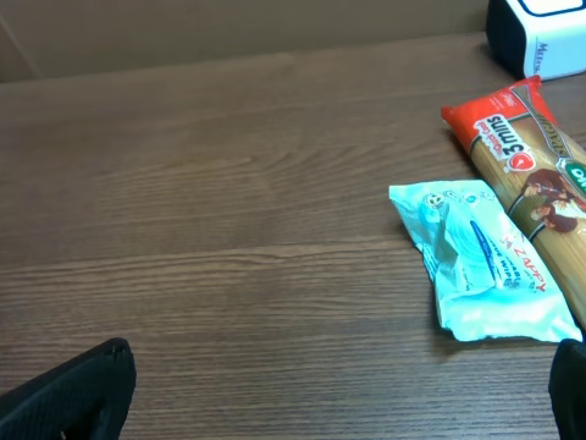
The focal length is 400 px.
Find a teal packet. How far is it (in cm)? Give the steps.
Pixel: (499, 297)
Edges: (434, 283), (532, 245)
Size in pixels = sqrt((532 - 434)^2 + (283 - 245)^2) = 105 px
True size: about 6.7 cm
Distance from the camera = focal length * true size / size in pixels = 400 * 6.7 / 105 = 25.5 cm
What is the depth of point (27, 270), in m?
0.319
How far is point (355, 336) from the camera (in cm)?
25.1
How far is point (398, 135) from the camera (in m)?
0.401
